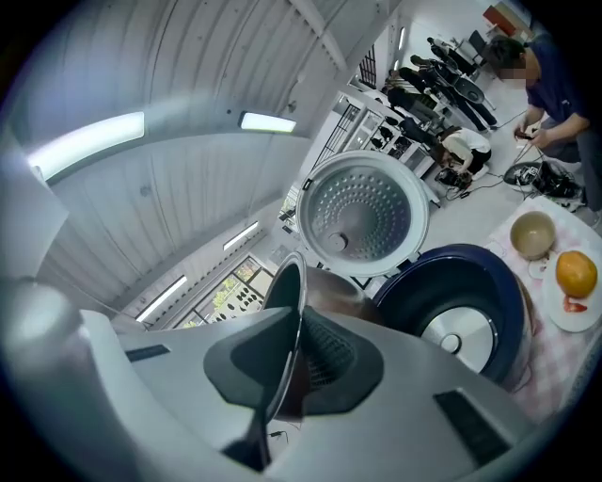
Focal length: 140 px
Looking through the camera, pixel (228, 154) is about 1.86 metres away.
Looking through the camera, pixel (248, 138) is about 1.94 metres away.
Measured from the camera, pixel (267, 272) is 4.96 metres away.
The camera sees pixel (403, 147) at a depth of 2.30 metres.
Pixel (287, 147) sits 2.87 metres from the camera.
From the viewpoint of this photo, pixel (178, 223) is 1.89 metres away.
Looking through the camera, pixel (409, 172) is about 0.19 metres away.
